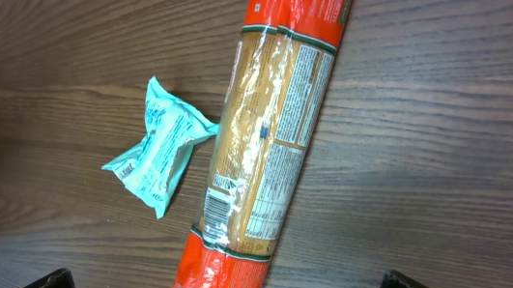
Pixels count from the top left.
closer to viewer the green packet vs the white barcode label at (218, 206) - the white barcode label
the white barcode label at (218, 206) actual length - 4 cm
